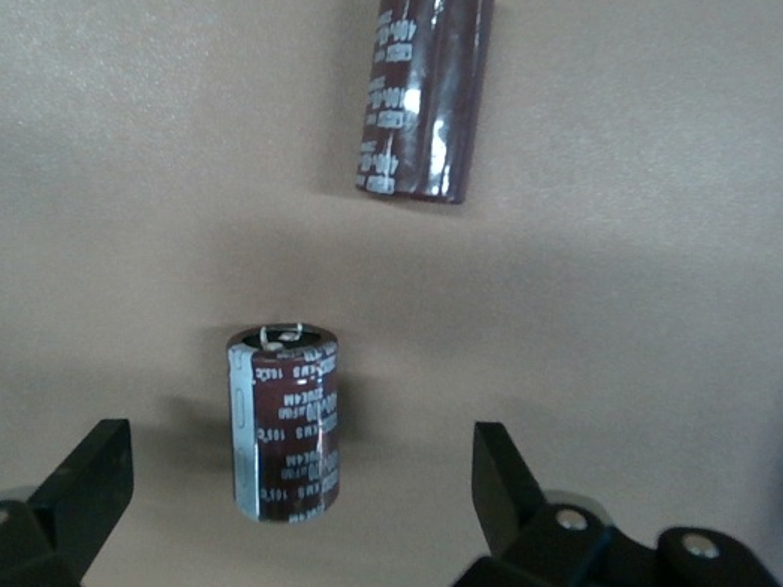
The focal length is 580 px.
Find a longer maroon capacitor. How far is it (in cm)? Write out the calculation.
Location: (424, 74)
Opposite edges: (372, 65), (483, 80)
Apparent size = √((483 - 372)² + (80 - 65)²) = 112 px
Real size ≈ 2.9 cm
Distance = focal length × real size / apparent size = 580 × 2.9 / 112 = 15.0 cm
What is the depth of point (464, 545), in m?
0.188
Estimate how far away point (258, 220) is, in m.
0.171
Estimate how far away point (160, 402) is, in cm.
17.5
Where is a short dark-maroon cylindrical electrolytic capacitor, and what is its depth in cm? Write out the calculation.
Location: (283, 423)
Opposite edges: (281, 323), (286, 523)
Apparent size = √((286 - 281)² + (523 - 323)²) = 200 px
Real size ≈ 5.3 cm
Distance = focal length × real size / apparent size = 580 × 5.3 / 200 = 15.4 cm
